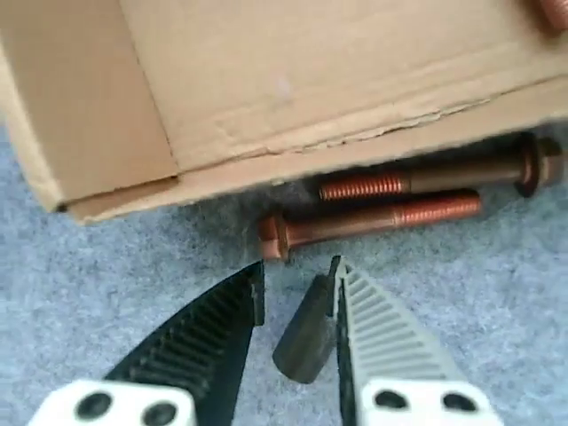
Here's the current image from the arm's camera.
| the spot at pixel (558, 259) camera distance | 13.9 centimetres |
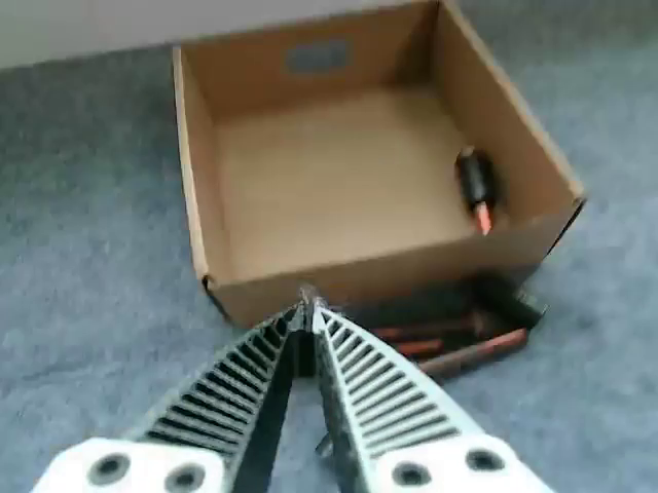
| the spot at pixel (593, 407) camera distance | 21.9 centimetres |
